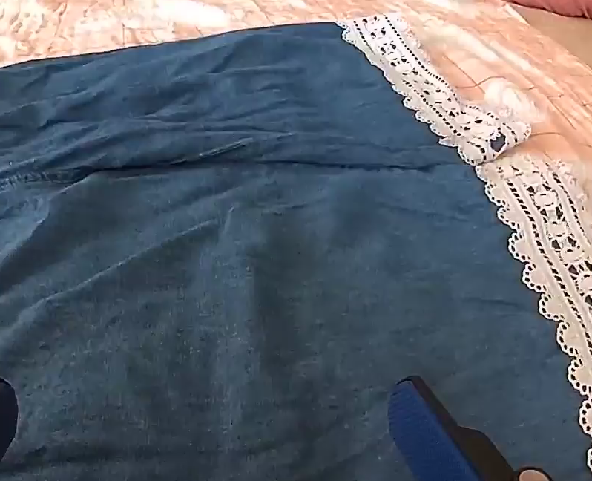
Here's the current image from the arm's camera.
Input: Could you estimate how far the point at (4, 336) is from the camera?
Options: 7.9 cm | 15.4 cm
Output: 15.4 cm
Input: What is the distance between the point at (4, 44) and the point at (5, 106), measured point to point?
Options: 39.6 cm | 85.8 cm | 8.4 cm | 18.3 cm
Output: 18.3 cm
Input: Which of the point at (232, 324) and the point at (277, 427) is at the greater distance from the camera?
Options: the point at (232, 324) | the point at (277, 427)
Output: the point at (232, 324)
Input: If I'm looking through this camera, how far away is the point at (4, 44)?
Options: 181.8 cm | 397.0 cm | 38.1 cm | 83.2 cm
Output: 38.1 cm
Input: Check if the point at (102, 393) is closer to camera than the point at (5, 106).
Options: Yes | No
Output: Yes
Input: What's the range from the camera to the point at (54, 435)?
Options: 36.9 cm | 7.9 cm | 13.2 cm | 22.1 cm
Output: 13.2 cm
